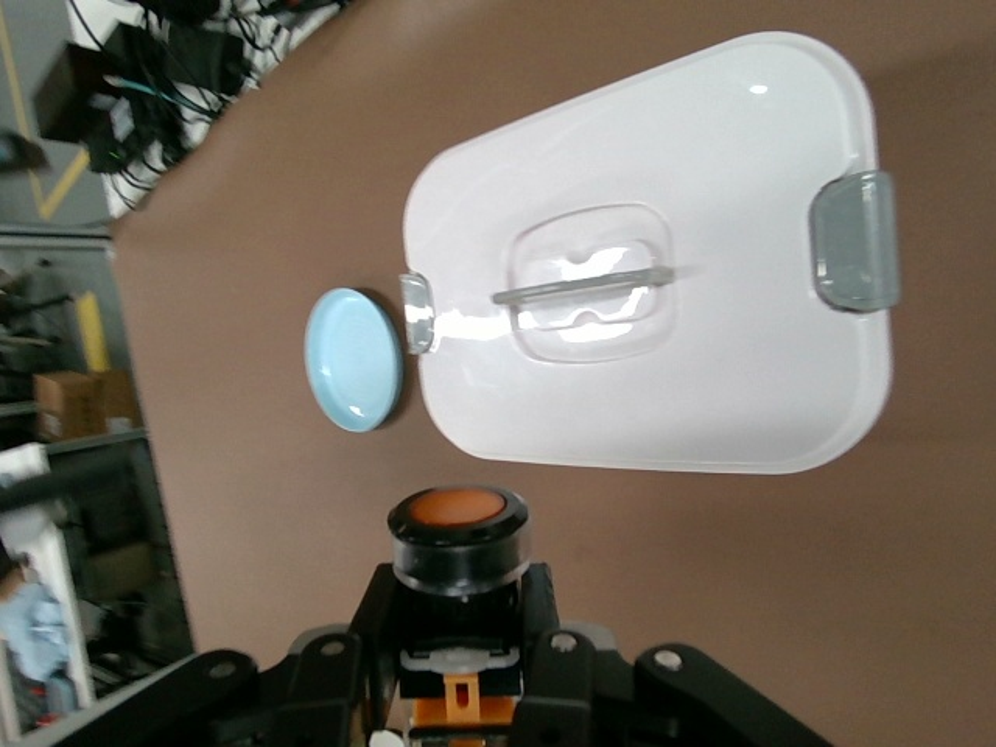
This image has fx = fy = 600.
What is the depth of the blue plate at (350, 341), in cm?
79.1
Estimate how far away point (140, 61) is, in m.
0.991
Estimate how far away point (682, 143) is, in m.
0.340
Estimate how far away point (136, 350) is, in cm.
125.3
